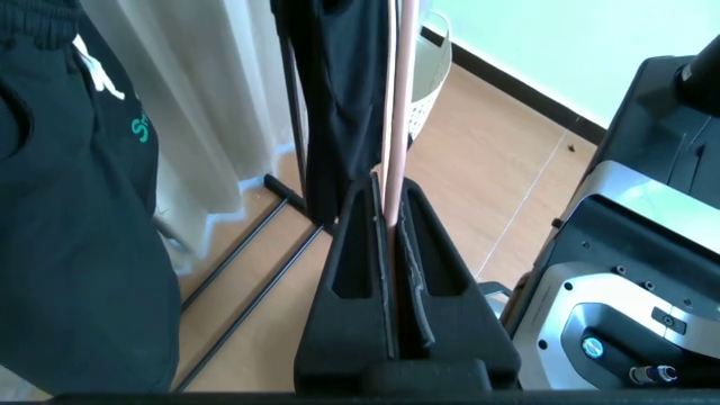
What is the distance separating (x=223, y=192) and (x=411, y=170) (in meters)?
0.69

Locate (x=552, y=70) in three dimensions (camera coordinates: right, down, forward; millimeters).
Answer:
(773, -516, 1456)

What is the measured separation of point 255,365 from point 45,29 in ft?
3.28

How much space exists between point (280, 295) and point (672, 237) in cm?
103.7

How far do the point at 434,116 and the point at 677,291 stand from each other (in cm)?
128.4

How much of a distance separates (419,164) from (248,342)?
0.87 meters

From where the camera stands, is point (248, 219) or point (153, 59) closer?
point (153, 59)

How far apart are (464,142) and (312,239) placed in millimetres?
729

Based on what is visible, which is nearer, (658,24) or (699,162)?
(699,162)

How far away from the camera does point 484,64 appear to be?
1607 millimetres

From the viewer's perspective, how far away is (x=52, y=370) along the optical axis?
33.8 cm

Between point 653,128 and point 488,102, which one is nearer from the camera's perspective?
point 653,128

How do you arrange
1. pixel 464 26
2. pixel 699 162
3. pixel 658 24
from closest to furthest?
pixel 699 162 → pixel 658 24 → pixel 464 26

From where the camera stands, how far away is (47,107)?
316mm

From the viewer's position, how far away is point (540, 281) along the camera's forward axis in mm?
343

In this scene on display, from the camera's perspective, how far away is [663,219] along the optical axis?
34.0 centimetres

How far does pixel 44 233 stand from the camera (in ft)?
1.11

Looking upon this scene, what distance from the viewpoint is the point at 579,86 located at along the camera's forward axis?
1.43 meters

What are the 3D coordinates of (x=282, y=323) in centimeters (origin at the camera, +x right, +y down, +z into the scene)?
(-23.2, 38.3, 114.9)

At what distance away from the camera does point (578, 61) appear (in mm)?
1371

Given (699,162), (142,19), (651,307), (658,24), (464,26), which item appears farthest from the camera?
(464,26)

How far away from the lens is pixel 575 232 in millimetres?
370

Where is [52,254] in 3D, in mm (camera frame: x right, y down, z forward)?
(-288, 51, 345)
